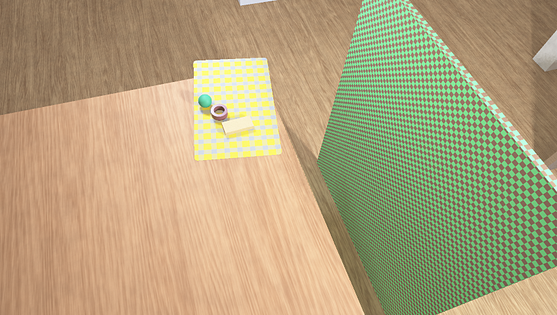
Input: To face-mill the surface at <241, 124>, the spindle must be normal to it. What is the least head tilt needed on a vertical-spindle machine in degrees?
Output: 0
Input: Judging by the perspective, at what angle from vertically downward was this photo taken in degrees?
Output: 33
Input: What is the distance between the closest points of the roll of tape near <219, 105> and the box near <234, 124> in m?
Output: 0.018
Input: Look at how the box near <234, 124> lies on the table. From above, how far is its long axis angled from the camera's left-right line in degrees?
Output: 21
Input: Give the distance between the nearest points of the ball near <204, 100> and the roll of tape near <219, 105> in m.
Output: 0.011
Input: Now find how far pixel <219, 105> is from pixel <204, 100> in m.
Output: 0.045
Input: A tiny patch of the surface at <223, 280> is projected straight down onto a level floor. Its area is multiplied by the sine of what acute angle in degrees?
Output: 90
